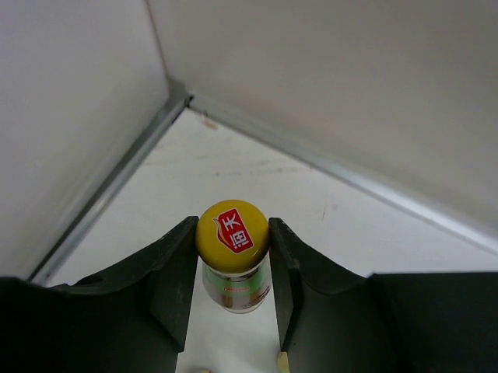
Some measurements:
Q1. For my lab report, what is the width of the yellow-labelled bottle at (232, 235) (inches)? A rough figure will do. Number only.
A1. 1

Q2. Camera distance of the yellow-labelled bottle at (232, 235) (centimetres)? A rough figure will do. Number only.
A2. 13

